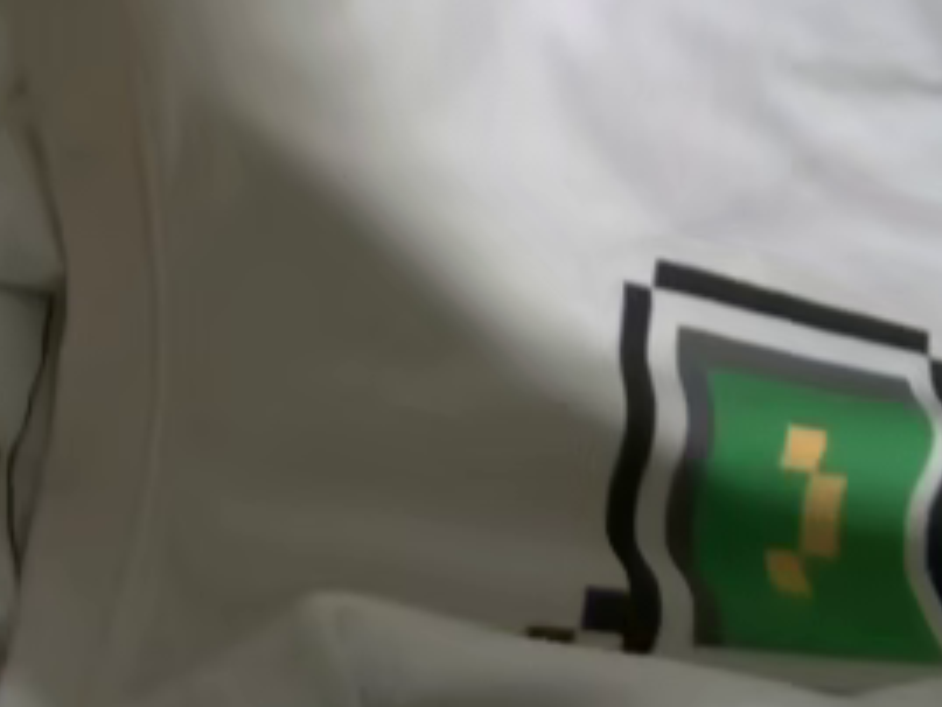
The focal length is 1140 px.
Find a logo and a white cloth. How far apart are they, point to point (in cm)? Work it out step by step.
Logo: at (838, 523), depth ≈ 23.1 cm
White cloth: at (509, 26), depth ≈ 21.9 cm
Offset across the image ≈ 11.9 cm
Depth offset = 23.1 - 21.9 = 1.2 cm
Straight-line distance = √(offset across the image² + depth offset²) = √(11.9² + 1.2²) = 12.0 cm
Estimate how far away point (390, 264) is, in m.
0.208
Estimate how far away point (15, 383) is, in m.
0.176
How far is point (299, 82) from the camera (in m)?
0.198
